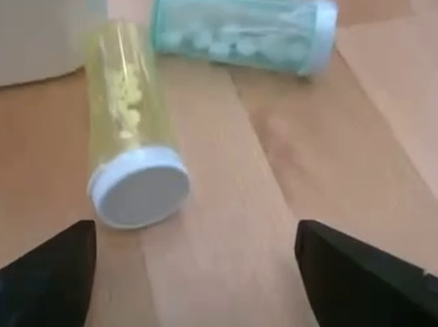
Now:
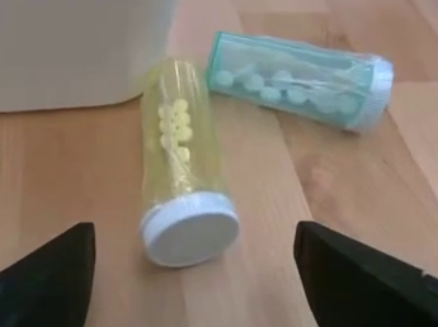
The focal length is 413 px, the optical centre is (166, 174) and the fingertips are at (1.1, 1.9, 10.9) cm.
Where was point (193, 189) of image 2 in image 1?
[138, 146]
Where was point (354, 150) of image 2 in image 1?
[309, 96]
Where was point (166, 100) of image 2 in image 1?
[109, 63]
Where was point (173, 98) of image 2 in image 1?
[116, 61]
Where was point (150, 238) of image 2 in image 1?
[98, 199]
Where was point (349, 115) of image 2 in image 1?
[299, 61]
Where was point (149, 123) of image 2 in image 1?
[94, 89]
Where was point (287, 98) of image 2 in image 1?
[237, 51]
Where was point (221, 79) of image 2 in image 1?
[168, 38]
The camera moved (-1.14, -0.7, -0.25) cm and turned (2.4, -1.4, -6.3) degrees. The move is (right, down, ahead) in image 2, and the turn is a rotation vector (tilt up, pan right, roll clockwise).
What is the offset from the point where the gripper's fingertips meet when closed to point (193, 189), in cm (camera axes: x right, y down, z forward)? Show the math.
In image 1: (138, 146)
Lens distortion: small
Corrected for the turn = (138, 146) rotated by (-2.4, 1.4, 6.3) degrees = (150, 161)
Parallax in x = 150 - 193 = -43 px
Pixels from centre = 150 - 166 = -16 px
Depth = (focal length * move right - pixels from centre * move ahead) / parallax = (413 * (-1.14) - (-16) * (-0.25)) / (-43) = (-470.82 - 4) / (-43) = -474.82 / (-43) = 11.0 cm
Right of the camera = (x - centre x) * depth / focal length = (193 - 166) * 11.0 / 413 = 0.7 cm
Down from the camera = (y - centre y) * depth / focal length = (189 - 174) * 11.0 / 413 = 0.4 cm
Offset = (right, down, depth) - fingertips = (0.7, 0.4, 11.0) - (1.1, 1.9, 10.9) = (-0.4, -1.5, 0.1) cm
Is that point where the fingertips would close? maybe
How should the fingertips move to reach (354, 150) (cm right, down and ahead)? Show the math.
In image 1: (309, 96)
Lens distortion: small
Corrected for the turn = (309, 96) rotated by (-2.4, 1.4, 6.3) degrees = (326, 130)
Parallax in x = 326 - 354 = -28 px
Pixels from centre = 326 - 166 = 160 px
Depth = (focal length * move right - pixels from centre * move ahead) / parallax = (413 * (-1.14) - 160 * (-0.25)) / (-28) = (-470.82 - (-40)) / (-28) = -430.82 / (-28) = 15.4 cm
Right of the camera = (x - centre x) * depth / focal length = (354 - 166) * 15.4 / 413 = 7.0 cm
Down from the camera = (y - centre y) * depth / focal length = (150 - 174) * 15.4 / 413 = -0.9 cm
Offset = (right, down, depth) - fingertips = (7.0, -0.9, 15.4) - (1.1, 1.9, 10.9) = (5.9, -2.8, 4.5) cm
Is that point where the fingertips would close? no
